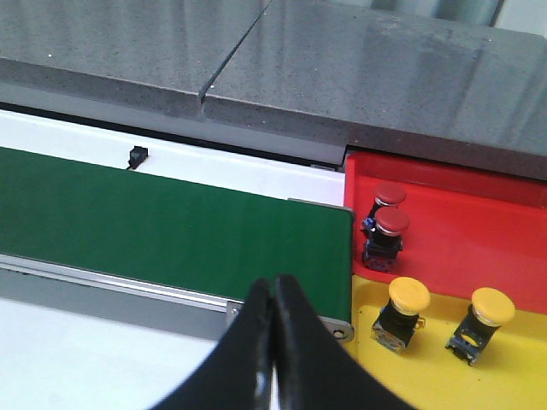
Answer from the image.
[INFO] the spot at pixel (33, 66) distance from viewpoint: 62.9 centimeters.
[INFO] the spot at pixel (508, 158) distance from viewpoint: 58.4 centimeters.
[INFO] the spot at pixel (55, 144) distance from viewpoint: 63.9 centimeters.
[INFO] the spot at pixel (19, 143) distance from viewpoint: 63.2 centimeters.
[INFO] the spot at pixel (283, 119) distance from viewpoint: 61.0 centimeters.
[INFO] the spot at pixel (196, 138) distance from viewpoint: 67.4 centimeters.
